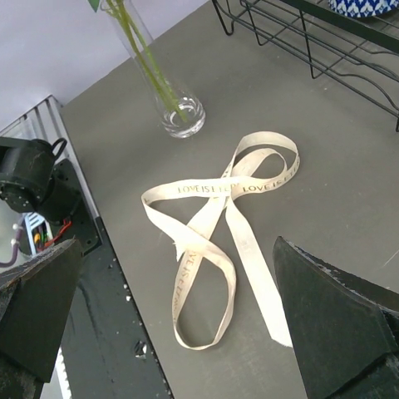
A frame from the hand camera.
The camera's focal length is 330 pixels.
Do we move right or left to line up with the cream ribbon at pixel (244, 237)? right
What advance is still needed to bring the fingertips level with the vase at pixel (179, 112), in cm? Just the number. 32.7
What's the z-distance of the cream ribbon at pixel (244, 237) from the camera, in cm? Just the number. 40.1
